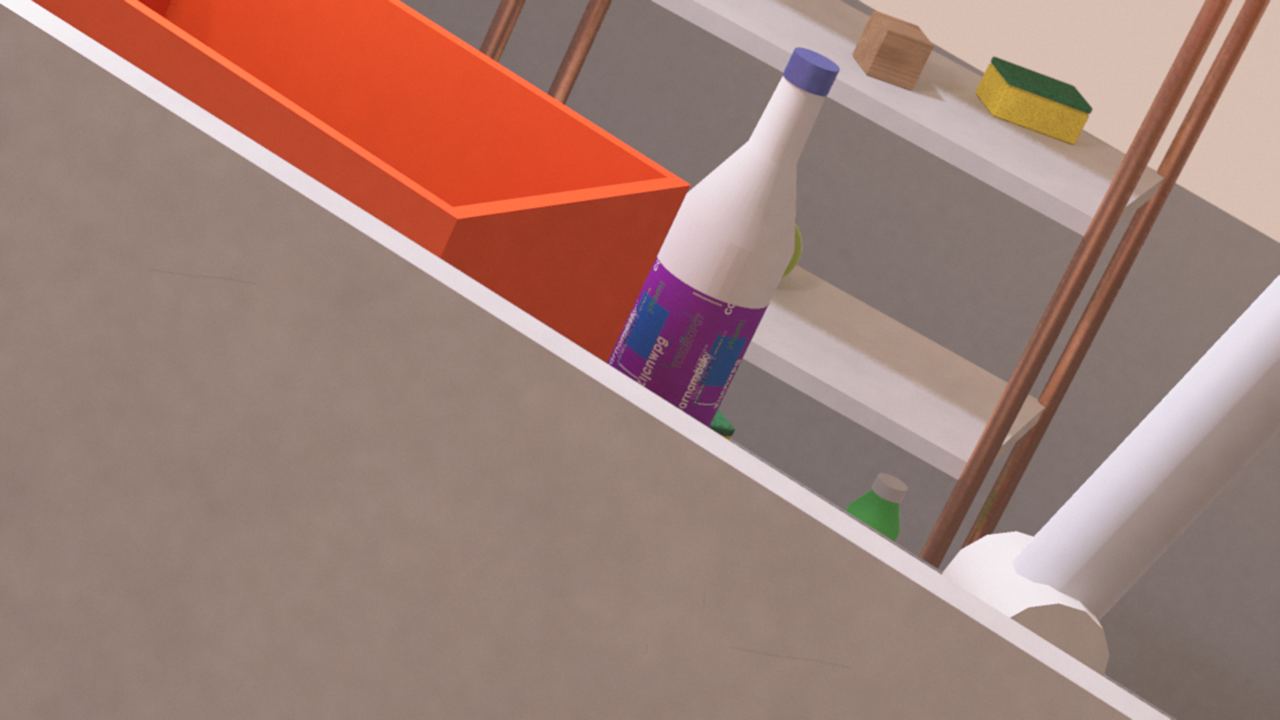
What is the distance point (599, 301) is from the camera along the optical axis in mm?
2138

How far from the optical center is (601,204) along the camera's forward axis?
2068mm

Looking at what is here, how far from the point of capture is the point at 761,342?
10.473 feet

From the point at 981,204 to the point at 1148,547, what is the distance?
3.838m

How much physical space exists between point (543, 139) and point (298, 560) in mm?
801

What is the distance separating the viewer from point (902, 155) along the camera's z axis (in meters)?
5.885

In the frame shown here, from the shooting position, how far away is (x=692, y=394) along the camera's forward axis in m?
2.244

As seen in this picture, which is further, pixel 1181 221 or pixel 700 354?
pixel 1181 221

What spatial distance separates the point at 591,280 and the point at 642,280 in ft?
0.220

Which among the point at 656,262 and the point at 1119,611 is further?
the point at 1119,611

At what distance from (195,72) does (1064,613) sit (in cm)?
55.6

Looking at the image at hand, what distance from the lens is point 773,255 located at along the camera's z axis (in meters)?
2.217

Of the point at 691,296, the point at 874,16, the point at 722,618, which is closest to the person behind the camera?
the point at 722,618

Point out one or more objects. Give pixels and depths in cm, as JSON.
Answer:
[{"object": "bottle", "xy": [724, 255], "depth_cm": 220.9}]

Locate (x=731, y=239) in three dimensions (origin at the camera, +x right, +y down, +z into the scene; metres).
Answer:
(0.055, -0.072, 2.206)

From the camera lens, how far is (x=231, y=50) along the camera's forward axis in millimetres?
2289

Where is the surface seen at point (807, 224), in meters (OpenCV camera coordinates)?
(0.242, -0.196, 5.333)

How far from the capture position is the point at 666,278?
2229mm
